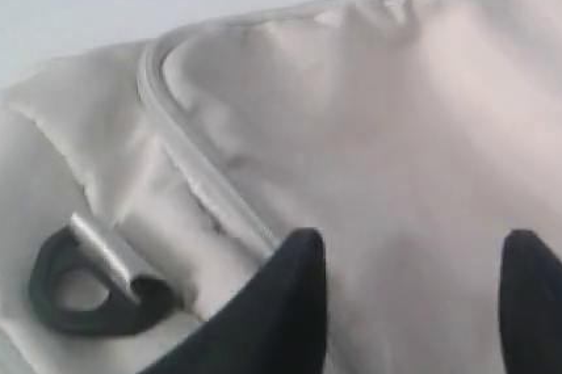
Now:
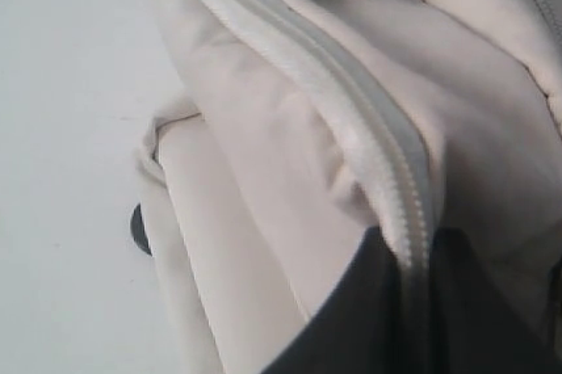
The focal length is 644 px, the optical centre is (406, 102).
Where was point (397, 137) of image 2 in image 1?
out of view
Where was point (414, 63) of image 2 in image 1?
out of view
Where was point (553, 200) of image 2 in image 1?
out of view
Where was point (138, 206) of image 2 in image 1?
out of view
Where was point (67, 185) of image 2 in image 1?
out of view
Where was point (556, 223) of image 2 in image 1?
out of view
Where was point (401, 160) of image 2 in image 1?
out of view
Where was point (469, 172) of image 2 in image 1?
out of view
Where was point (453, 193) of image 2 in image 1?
out of view
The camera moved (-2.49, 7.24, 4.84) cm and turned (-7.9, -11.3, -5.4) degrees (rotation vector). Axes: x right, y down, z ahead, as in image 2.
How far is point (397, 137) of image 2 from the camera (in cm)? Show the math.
Same point in image 1: out of view, so can't triangulate
Estimated depth ≈ 11.0 cm
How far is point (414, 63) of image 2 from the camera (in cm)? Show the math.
Same point in image 1: out of view, so can't triangulate
Estimated depth ≈ 13.3 cm
